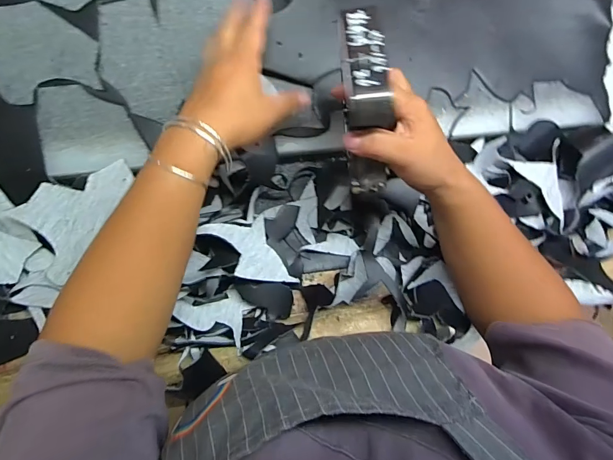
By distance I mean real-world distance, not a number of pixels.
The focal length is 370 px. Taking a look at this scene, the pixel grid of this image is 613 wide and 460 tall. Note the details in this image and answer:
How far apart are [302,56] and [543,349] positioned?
0.368 m

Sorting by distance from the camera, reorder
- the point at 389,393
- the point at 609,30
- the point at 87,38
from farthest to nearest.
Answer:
the point at 609,30 → the point at 87,38 → the point at 389,393

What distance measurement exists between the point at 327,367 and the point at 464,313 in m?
0.220

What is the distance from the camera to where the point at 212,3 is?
40.7cm

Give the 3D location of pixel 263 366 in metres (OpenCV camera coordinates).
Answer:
(-0.033, 0.105, 0.286)

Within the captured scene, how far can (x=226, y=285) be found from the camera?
0.409m

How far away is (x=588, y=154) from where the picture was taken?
469mm

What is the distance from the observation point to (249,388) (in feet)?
0.832

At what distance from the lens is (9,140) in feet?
1.226

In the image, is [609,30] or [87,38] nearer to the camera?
[87,38]

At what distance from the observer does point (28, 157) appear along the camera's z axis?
374 millimetres

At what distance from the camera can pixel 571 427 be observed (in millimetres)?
218

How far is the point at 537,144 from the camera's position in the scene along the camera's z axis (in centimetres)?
49.4

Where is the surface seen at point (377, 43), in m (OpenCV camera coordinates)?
(0.057, -0.151, 0.300)

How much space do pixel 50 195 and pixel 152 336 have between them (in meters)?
0.200

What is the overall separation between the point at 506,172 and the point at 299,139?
263mm

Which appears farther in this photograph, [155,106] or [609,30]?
[609,30]

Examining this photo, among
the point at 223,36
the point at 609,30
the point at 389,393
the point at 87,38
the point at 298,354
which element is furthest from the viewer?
the point at 609,30

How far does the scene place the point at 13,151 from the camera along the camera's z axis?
0.374 metres

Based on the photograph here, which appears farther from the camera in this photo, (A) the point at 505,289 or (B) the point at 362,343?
(A) the point at 505,289

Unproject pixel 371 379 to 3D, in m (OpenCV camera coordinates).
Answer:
(0.046, 0.106, 0.263)

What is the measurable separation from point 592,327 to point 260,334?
313mm

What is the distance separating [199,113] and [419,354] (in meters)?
0.264
